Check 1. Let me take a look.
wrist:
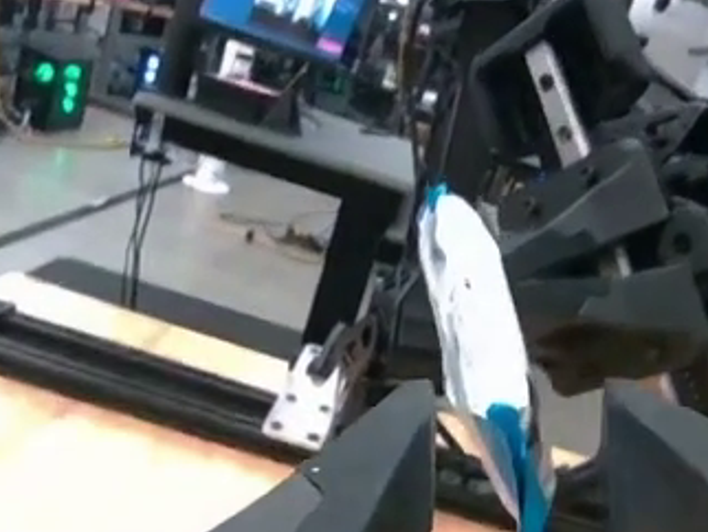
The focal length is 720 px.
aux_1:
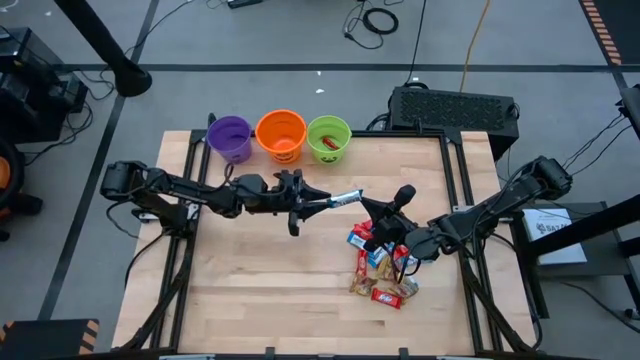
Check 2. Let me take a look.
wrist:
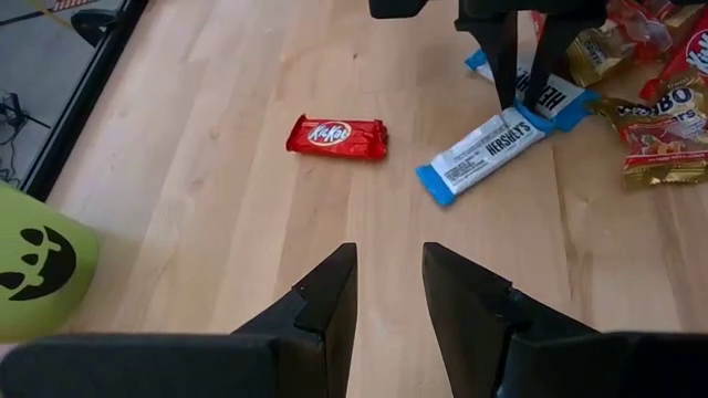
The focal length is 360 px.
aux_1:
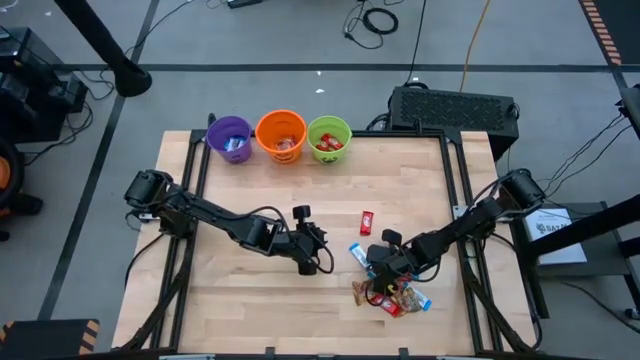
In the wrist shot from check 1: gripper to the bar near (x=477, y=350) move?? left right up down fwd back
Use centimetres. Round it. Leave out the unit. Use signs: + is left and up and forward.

[1, 1, 1]

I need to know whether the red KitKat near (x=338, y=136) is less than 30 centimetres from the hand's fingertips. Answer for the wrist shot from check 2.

Yep

